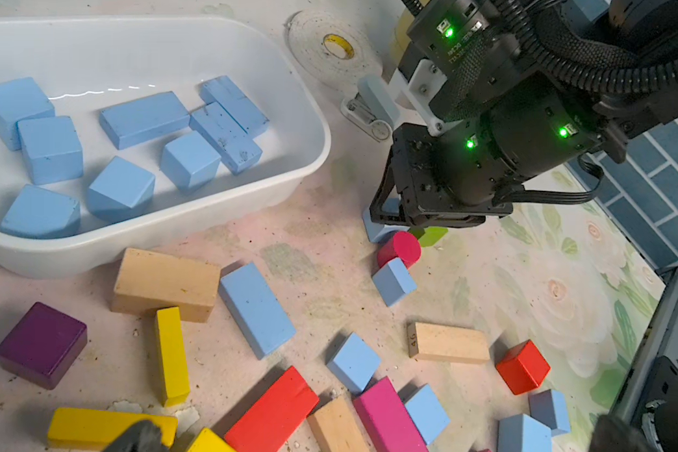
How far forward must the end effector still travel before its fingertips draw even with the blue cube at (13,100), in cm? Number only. 21.7
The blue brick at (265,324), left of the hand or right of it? left
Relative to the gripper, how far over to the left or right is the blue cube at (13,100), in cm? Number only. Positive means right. -23.9
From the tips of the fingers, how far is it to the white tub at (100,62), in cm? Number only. 34.3
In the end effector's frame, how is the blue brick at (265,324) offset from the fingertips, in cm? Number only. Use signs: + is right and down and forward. [-7.6, 13.7, 16.7]
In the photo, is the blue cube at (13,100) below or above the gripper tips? above
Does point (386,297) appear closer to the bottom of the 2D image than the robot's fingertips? no
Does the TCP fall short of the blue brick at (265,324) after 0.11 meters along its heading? yes
